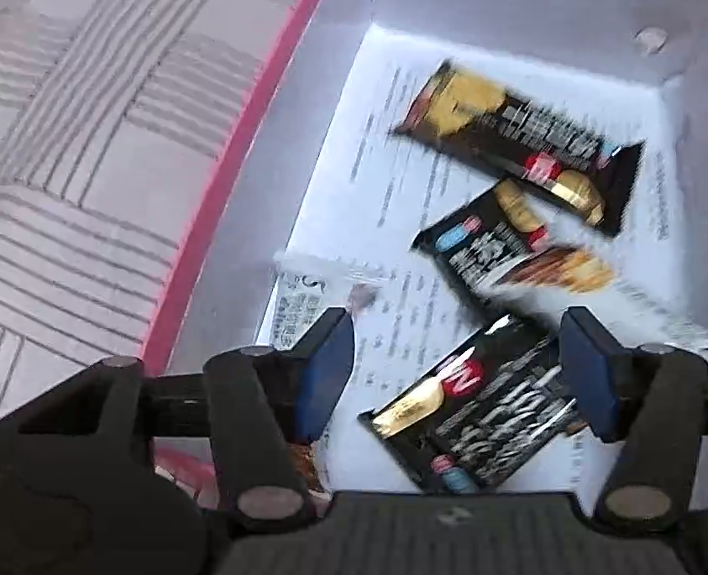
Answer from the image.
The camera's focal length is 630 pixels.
Which of the spot at [58, 222] and the spot at [107, 403] is at the front, depth-wise? Reply in plain English.
=> The spot at [107, 403] sits closer.
Based on this photo, what's the distance between the spot at [252, 447] and the spot at [487, 269], in centimeters? Reply in plain English.
=> Estimated: 20.4 centimeters.
What is the true 3D distance from the spot at [107, 403] to the spot at [58, 222], in centimeters? Reply in plain English.
=> It's about 23.3 centimeters.
What's the range from the camera to the spot at [413, 366], in centimeters? Reply in plain English.
=> Depth: 26.5 centimeters.
What's the straight distance from the spot at [182, 393] over to the spot at [128, 295], in centimeters? Reply in plain English.
=> 19.1 centimeters or so.
Could you estimate how far the spot at [252, 447] is from the camera, in centimeters? Reply in plain English.
=> It's about 8.0 centimeters away.
Which is farther from the spot the photo was taken from, the spot at [182, 393] or the spot at [128, 295]? Reply in plain English.
=> It's the spot at [128, 295].
